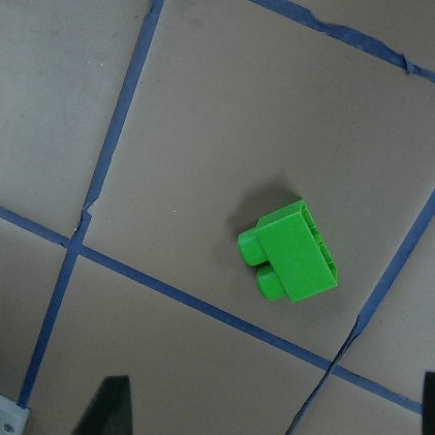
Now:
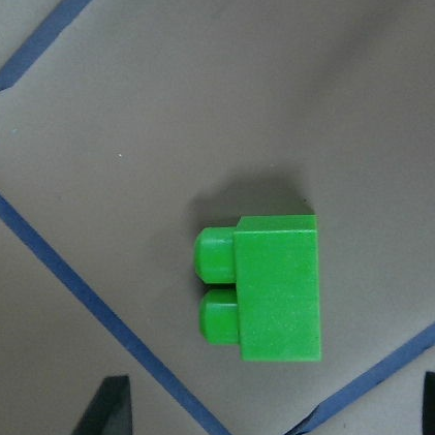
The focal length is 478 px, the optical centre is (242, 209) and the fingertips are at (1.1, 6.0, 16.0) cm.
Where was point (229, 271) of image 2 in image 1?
[262, 254]
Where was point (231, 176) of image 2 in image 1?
[243, 195]
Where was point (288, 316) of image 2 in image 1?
[306, 266]
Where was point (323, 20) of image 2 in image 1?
[256, 85]
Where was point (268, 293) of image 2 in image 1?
[288, 258]
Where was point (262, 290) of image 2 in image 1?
[284, 257]
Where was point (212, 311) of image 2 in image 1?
[263, 281]
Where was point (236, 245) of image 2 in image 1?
[259, 238]
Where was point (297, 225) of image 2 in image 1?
[289, 212]
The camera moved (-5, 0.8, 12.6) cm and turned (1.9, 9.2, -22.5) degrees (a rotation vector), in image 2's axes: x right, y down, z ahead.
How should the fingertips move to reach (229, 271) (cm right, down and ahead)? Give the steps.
Same point in image 1: (262, 254)
Lens distortion: small
Corrected for the turn = (262, 254) rotated by (-1.9, -9.2, 22.5) degrees = (165, 259)
Shift in x = 165 - 229 = -64 px
Pixels from centre = 165 - 242 = -77 px
Depth = (focal length × move right - pixels from centre × move ahead) / shift = (478 × (-5) - (-77) × 12.6) / (-64) = (-2390 - (-970.2)) / (-64) = -1419.8 / (-64) = 22.2 cm
Right of the camera = (x - centre x) × depth / focal length = (229 - 242) × 22.2 / 478 = -0.6 cm
Down from the camera = (y - centre y) × depth / focal length = (271 - 209) × 22.2 / 478 = 2.9 cm
From the fingertips = (right, down, depth) - fingertips = (-0.6, 2.9, 22.2) - (1.1, 6.0, 16.0) = (-1.7, -3.1, 6.2) cm
Between the fingers? no
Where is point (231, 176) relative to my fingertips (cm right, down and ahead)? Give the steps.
Same point in image 1: (243, 195)
Lens distortion: small
Corrected for the turn = (243, 195) rotated by (-1.9, -9.2, 22.5) degrees = (170, 197)
Shift in x = 170 - 231 = -61 px
Pixels from centre = 170 - 242 = -72 px
Depth = (focal length × move right - pixels from centre × move ahead) / shift = (478 × (-5) - (-72) × 12.6) / (-61) = (-2390 - (-907.2)) / (-61) = -1482.8 / (-61) = 24.3 cm
Right of the camera = (x - centre x) × depth / focal length = (231 - 242) × 24.3 / 478 = -0.6 cm
Down from the camera = (y - centre y) × depth / focal length = (176 - 209) × 24.3 / 478 = -1.7 cm
From the fingertips = (right, down, depth) - fingertips = (-0.6, -1.7, 24.3) - (1.1, 6.0, 16.0) = (-1.7, -7.7, 8.3) cm
Between the fingers? no
